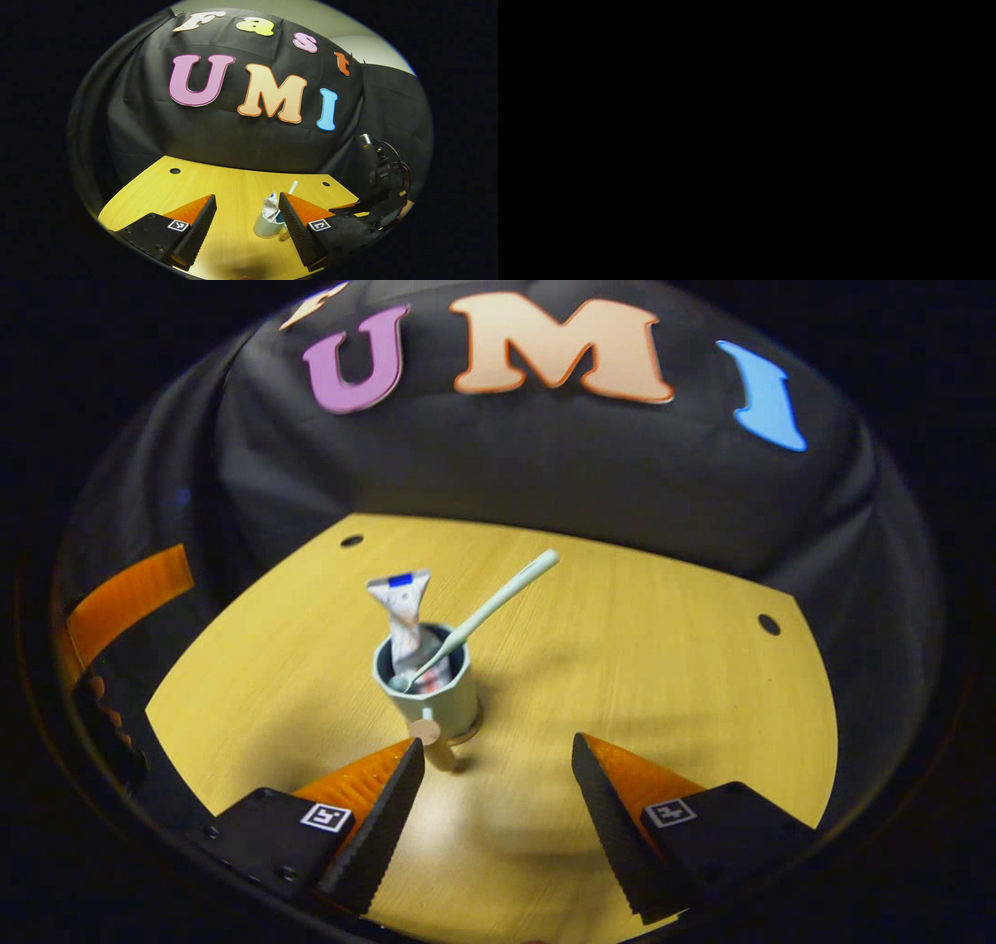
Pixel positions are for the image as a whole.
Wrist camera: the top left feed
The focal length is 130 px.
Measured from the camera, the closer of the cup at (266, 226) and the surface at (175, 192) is the cup at (266, 226).
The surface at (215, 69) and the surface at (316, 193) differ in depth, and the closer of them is the surface at (215, 69).
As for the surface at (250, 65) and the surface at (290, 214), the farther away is the surface at (250, 65).
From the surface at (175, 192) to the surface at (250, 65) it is 697 millimetres.
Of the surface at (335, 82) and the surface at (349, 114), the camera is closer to the surface at (335, 82).
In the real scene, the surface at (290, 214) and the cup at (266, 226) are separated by 211 millimetres, point to point.
